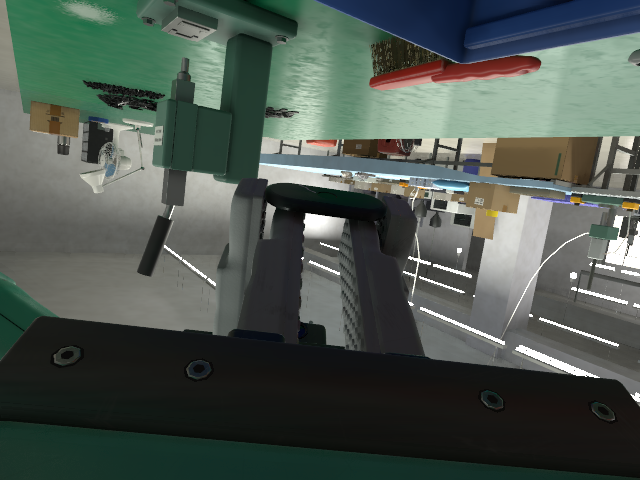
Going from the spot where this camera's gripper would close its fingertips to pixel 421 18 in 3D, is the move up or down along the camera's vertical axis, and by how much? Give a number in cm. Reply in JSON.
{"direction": "up", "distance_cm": 13.0}

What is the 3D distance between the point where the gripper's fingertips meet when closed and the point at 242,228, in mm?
33

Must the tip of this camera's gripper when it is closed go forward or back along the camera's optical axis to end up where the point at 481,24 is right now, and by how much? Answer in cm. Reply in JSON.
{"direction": "forward", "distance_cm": 10.8}

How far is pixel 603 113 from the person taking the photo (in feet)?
2.817

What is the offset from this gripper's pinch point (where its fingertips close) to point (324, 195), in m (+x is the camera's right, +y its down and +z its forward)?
(0.001, -0.012, -0.011)

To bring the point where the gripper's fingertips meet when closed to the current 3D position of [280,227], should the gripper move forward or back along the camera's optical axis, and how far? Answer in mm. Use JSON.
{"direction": "back", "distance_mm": 24}

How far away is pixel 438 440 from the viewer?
0.065 m

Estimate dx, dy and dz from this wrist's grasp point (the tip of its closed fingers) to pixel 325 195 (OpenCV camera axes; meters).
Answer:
(0.001, -0.012, -0.011)

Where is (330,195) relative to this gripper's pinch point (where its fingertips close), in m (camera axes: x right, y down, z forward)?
(0.003, -0.012, -0.010)

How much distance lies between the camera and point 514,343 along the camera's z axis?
20.712 ft

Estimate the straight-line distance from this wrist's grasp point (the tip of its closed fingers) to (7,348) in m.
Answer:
0.215

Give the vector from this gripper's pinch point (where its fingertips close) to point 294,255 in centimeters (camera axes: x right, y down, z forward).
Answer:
(-0.8, 0.9, -3.7)

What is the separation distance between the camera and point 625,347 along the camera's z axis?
798.2 cm

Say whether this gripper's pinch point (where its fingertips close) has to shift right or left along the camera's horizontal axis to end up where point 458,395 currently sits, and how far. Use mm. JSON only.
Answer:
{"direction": "right", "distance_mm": 23}

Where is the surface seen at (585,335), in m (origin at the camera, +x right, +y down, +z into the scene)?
(4.077, 1.466, 6.528)

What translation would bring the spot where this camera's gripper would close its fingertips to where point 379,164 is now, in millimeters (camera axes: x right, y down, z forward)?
(684, -865, 4730)

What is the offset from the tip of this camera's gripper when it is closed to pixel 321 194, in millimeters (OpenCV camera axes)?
(0, -12, -11)
